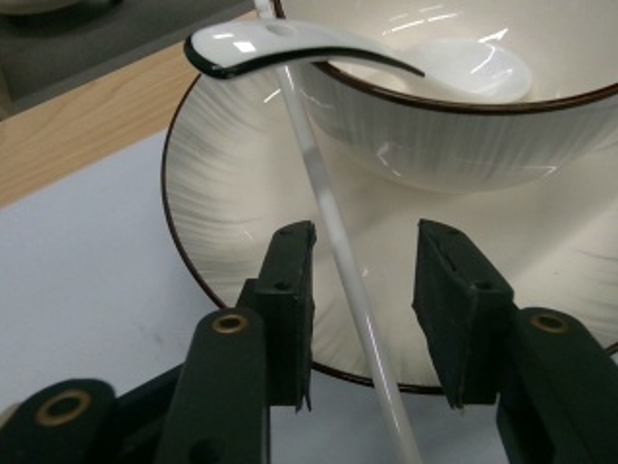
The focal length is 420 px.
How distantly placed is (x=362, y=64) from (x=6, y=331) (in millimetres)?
156

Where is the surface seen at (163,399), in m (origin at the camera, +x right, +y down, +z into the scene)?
(-0.024, 0.027, 0.069)

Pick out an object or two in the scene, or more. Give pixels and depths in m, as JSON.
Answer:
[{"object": "plate", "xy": [589, 252], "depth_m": 0.132}, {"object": "thin white stick", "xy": [338, 232], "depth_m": 0.099}]

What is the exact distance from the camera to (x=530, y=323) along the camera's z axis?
0.067 meters

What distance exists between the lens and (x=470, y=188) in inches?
4.72

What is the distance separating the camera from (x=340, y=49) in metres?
0.099

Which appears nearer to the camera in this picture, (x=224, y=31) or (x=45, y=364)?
(x=224, y=31)

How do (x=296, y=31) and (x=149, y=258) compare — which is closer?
(x=296, y=31)

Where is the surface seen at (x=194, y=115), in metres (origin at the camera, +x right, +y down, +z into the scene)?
(-0.044, -0.045, 0.162)

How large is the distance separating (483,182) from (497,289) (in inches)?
2.08

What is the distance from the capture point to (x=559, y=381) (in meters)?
0.054

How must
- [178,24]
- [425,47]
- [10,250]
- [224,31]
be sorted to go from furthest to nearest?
[178,24], [10,250], [425,47], [224,31]

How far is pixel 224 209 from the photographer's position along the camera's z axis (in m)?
0.155

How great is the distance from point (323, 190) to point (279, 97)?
7.5cm

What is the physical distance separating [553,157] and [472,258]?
0.151 ft

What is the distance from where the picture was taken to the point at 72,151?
235mm

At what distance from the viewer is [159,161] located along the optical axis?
0.192 metres

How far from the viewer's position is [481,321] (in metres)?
0.070
